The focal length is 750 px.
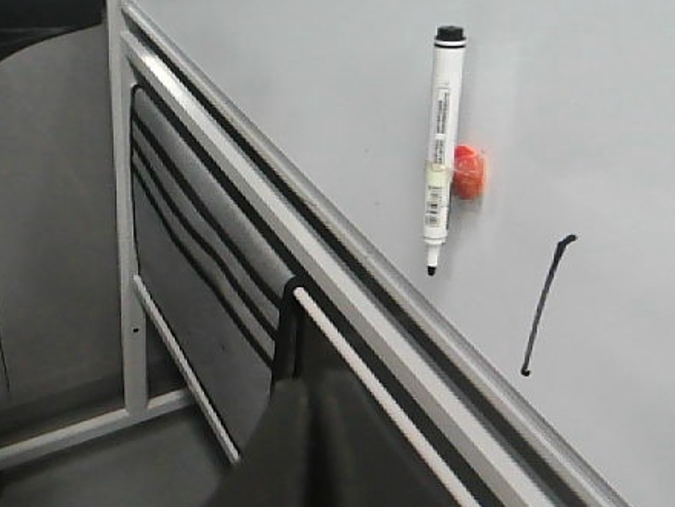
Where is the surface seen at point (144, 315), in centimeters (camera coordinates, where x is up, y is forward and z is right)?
(-9.7, 117.2, -30.1)

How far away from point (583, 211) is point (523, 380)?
4.26 inches

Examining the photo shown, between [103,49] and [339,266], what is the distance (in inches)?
21.76

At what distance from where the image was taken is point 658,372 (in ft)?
1.094

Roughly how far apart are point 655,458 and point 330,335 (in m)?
0.286

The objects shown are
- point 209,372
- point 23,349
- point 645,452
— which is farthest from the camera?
point 23,349

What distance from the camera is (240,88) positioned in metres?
0.636

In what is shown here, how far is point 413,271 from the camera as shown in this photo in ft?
1.561

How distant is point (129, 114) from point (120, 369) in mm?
528

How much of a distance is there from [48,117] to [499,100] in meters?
0.748

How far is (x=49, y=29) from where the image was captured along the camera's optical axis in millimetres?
397

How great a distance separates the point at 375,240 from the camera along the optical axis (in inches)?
19.83

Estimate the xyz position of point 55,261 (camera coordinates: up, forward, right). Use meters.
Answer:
(-0.012, 1.098, -0.413)

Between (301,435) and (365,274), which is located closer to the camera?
(301,435)

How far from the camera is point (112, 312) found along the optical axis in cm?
120.4

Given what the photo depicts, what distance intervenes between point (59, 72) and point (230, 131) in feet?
1.216

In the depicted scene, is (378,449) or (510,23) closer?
(378,449)

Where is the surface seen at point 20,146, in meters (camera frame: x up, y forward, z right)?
(0.139, 0.969, -0.412)

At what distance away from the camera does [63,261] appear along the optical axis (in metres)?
1.105

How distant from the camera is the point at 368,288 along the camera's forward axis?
532mm

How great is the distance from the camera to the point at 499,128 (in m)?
0.382

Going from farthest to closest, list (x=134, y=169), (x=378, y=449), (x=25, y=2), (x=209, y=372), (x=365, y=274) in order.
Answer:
(x=134, y=169), (x=209, y=372), (x=365, y=274), (x=25, y=2), (x=378, y=449)

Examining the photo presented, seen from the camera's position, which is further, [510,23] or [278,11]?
[278,11]
